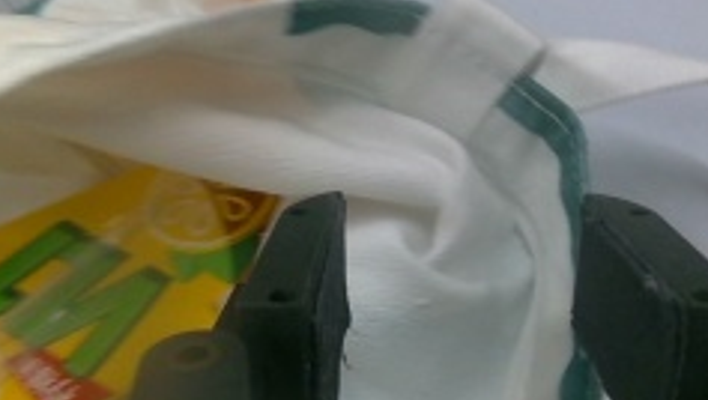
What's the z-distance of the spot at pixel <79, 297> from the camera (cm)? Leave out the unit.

16.7

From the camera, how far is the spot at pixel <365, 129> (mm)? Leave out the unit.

160

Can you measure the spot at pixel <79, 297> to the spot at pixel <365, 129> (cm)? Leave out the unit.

8.3

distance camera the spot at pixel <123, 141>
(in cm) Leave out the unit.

16.7

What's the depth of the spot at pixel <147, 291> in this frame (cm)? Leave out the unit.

16.5

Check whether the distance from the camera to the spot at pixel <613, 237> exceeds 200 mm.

no

